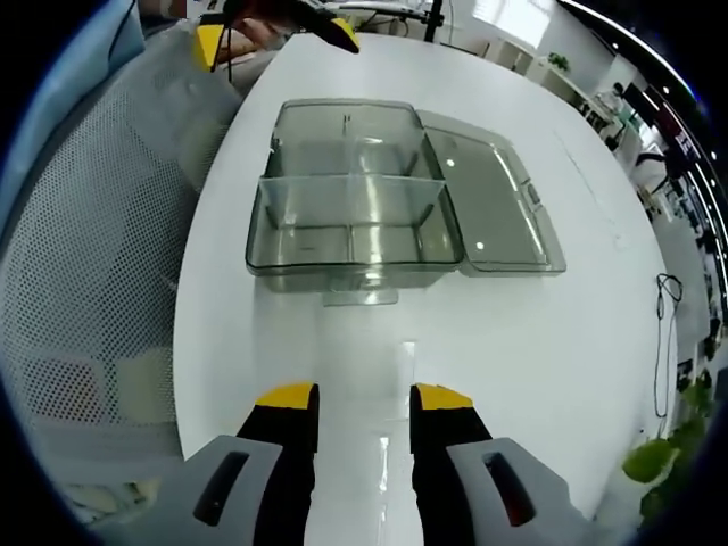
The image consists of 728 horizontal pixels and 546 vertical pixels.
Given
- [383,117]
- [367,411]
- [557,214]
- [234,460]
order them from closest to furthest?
[234,460], [367,411], [383,117], [557,214]

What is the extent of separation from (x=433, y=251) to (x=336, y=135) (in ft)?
0.487

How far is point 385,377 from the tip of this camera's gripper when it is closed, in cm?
1.8

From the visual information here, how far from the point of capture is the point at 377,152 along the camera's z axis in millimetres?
205

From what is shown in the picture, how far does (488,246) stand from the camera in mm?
152

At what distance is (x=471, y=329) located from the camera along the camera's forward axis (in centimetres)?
15.8

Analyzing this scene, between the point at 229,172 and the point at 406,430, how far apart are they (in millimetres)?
256

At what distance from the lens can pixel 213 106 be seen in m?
0.198

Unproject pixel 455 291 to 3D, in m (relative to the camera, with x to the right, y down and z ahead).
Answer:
(0.066, 0.010, 0.166)

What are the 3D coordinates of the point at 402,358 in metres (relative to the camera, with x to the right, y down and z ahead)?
(0.024, 0.052, 0.147)

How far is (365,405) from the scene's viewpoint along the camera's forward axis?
13.4cm

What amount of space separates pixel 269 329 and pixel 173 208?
17.4 cm

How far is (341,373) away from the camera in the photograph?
0.139 m

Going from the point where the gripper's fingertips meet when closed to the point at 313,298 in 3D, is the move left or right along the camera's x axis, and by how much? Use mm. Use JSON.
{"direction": "left", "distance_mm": 37}

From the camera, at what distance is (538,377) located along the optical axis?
5.85 inches

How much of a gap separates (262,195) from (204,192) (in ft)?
0.347

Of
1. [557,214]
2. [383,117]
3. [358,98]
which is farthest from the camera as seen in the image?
[358,98]

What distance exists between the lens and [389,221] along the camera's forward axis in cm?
17.7

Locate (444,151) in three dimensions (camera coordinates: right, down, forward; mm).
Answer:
(69, -109, 179)

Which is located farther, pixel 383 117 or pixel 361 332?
pixel 383 117

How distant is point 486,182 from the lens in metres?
0.177

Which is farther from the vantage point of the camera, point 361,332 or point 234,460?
point 361,332

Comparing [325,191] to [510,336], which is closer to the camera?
[325,191]

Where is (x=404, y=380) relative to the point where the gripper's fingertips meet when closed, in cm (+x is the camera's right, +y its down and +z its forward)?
(2.1, 0.3, 1.6)

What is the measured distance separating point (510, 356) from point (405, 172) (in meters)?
0.175

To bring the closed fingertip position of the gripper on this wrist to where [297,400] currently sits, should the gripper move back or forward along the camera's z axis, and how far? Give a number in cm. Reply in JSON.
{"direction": "back", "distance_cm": 3.8}

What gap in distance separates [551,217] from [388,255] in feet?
0.695
